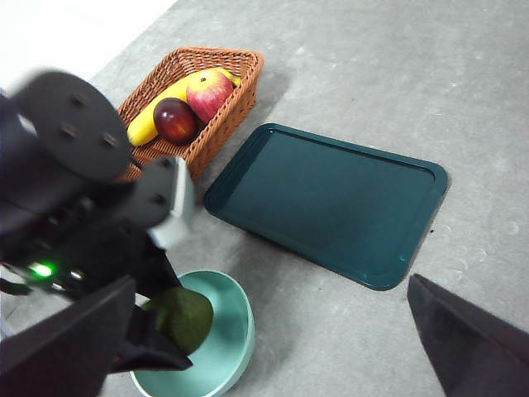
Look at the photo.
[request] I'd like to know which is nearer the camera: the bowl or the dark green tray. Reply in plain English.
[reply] Pretty sure it's the bowl.
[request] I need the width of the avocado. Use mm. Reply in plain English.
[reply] Close to 49 millimetres.
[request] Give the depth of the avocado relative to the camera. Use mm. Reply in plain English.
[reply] It's 267 millimetres away.
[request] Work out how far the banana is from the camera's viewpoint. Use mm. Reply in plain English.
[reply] Estimated at 534 millimetres.
